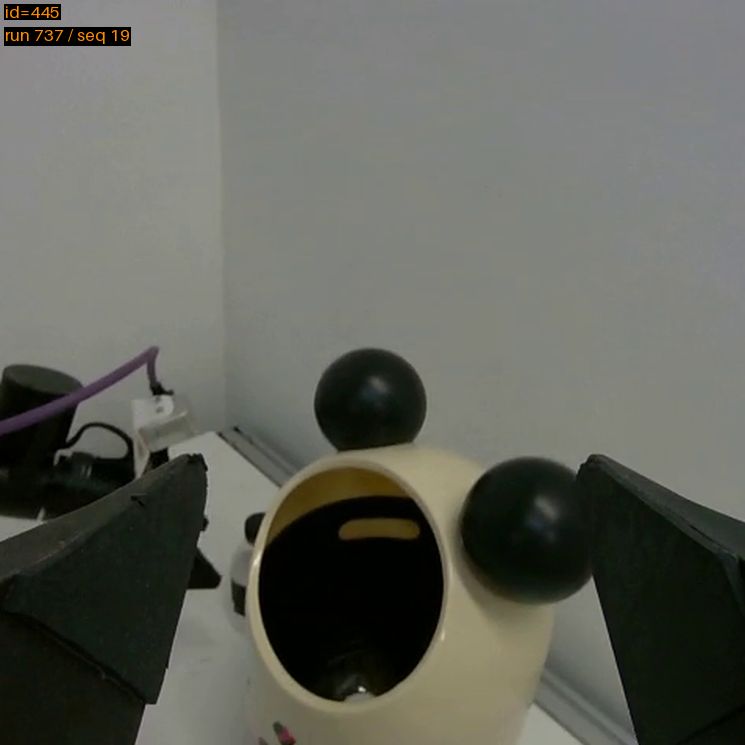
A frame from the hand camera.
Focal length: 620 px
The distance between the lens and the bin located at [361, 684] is 379 mm.
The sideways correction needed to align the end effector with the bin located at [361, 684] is 22 mm to the left.
